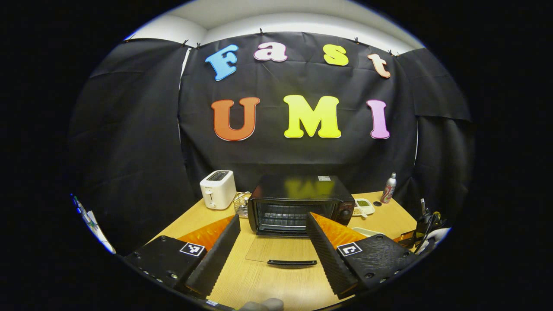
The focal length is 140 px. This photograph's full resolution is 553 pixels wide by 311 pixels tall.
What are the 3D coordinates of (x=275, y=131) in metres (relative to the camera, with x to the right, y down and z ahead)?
(0.003, -0.172, 0.752)

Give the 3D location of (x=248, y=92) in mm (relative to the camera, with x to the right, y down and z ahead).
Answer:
(-161, -444, 721)

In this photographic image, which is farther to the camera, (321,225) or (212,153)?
(212,153)

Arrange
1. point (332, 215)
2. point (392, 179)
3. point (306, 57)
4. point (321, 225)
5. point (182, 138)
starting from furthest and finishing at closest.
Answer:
point (182, 138) → point (306, 57) → point (392, 179) → point (332, 215) → point (321, 225)

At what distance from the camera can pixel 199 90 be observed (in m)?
0.708

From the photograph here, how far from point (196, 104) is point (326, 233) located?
962mm

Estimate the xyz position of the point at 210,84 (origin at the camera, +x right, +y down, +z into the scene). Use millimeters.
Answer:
(-425, -550, 712)

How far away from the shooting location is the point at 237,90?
721mm

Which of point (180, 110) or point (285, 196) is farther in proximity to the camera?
point (180, 110)

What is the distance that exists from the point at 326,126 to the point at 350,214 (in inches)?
22.04

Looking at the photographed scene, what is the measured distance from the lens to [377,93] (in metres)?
0.621

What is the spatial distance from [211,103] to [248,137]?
36.5 centimetres

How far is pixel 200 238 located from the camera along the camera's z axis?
81mm

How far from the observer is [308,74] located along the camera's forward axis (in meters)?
0.665

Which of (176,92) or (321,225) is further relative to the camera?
(176,92)

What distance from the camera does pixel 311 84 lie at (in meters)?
0.680

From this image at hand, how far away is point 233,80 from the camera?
0.706 meters

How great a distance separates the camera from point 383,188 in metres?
0.734

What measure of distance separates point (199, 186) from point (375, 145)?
1.216m

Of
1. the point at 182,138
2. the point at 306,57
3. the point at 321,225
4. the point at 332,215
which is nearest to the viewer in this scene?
the point at 321,225

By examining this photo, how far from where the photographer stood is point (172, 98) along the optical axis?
614 millimetres

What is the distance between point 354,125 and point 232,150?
74.7 centimetres

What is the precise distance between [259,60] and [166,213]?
1.256 metres
